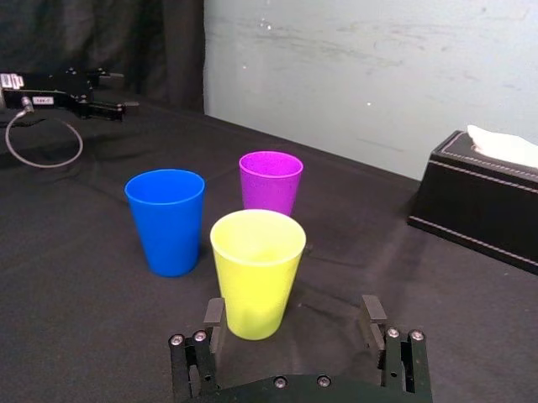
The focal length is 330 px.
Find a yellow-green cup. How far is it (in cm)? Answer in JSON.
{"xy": [256, 272], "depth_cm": 19.9}
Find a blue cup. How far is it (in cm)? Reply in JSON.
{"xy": [166, 220], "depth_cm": 25.7}
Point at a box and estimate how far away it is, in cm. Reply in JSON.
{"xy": [483, 211], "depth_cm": 34.8}
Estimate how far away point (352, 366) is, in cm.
23.5
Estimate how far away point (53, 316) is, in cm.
25.1
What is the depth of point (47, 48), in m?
0.76
